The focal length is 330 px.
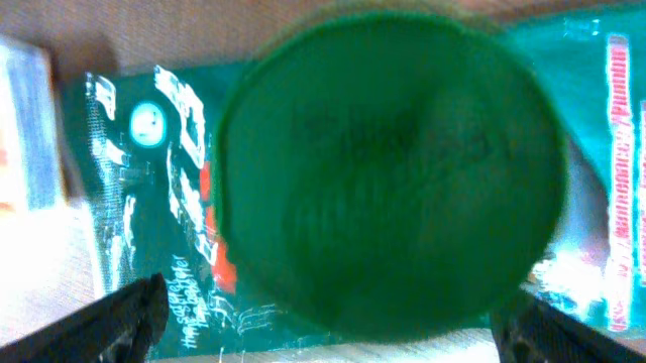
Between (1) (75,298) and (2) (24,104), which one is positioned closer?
(2) (24,104)

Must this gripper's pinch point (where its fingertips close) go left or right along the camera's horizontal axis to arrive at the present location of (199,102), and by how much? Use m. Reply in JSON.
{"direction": "left", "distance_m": 0.051}

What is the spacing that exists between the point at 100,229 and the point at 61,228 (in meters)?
0.030

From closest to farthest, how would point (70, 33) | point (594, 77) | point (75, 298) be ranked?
point (594, 77), point (70, 33), point (75, 298)

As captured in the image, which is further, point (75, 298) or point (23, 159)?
point (75, 298)

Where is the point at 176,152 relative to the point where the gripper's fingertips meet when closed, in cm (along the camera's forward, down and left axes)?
(4.8, -4.7, 6.3)

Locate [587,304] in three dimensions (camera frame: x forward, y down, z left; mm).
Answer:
(140, 53, -116)

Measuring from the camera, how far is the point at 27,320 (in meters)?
0.180

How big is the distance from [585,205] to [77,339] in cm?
17.2

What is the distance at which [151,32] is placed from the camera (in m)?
0.145

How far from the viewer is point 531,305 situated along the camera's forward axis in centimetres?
7.8

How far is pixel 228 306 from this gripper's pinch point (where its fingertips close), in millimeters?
79

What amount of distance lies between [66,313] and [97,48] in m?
0.141

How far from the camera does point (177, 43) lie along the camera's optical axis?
14.6 centimetres

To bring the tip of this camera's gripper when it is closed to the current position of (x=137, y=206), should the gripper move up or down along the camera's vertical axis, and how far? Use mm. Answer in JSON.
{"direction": "up", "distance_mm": 23}

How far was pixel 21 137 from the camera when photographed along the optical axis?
0.430 feet

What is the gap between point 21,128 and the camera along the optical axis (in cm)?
13.1

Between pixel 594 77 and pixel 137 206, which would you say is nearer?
pixel 594 77

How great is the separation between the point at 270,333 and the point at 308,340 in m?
0.019

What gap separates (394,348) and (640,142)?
0.459 ft

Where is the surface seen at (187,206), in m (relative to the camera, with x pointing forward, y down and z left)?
(0.147, 0.012, 0.060)

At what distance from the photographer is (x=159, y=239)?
0.152 metres

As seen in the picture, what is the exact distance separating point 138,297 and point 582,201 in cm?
16.3

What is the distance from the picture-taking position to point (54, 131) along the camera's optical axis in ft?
0.472

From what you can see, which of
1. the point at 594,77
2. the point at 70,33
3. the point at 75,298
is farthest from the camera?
the point at 75,298

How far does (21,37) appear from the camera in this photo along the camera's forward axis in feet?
0.490

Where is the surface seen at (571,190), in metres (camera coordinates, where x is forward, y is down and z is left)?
(0.132, 0.004, -0.102)
